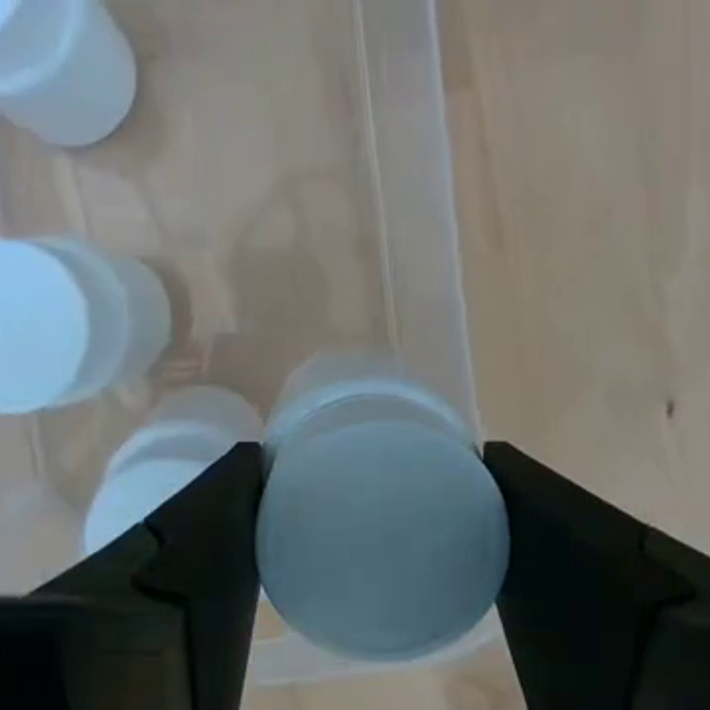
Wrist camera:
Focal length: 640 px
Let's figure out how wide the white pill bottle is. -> 3.4 cm
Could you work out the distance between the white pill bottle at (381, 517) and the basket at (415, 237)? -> 13.9 cm
